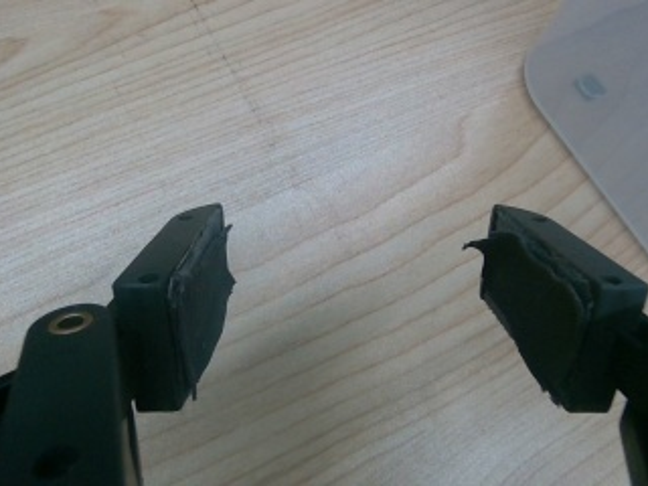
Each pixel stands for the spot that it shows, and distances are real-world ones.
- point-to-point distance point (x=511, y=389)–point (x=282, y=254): 0.083 metres
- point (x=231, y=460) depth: 0.122 metres
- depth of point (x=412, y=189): 0.155 metres
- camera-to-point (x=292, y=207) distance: 0.148 metres
